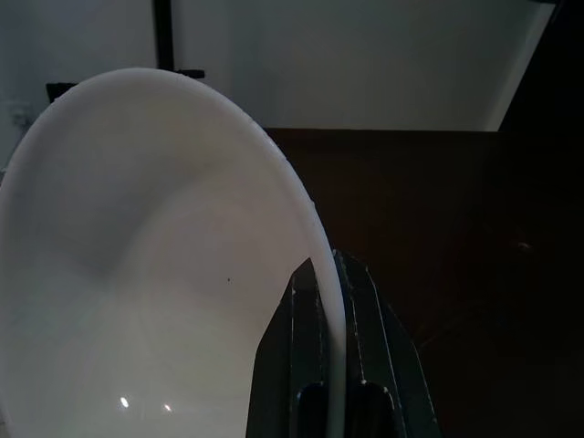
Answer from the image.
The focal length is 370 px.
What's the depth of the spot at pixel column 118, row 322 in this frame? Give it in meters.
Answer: 0.14 meters
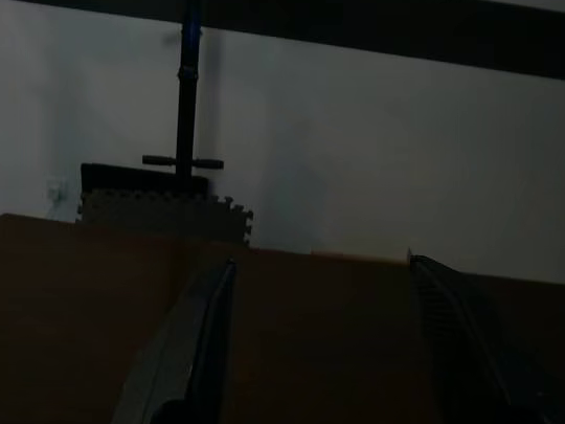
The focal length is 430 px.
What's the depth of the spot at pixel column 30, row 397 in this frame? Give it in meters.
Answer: 0.27 meters
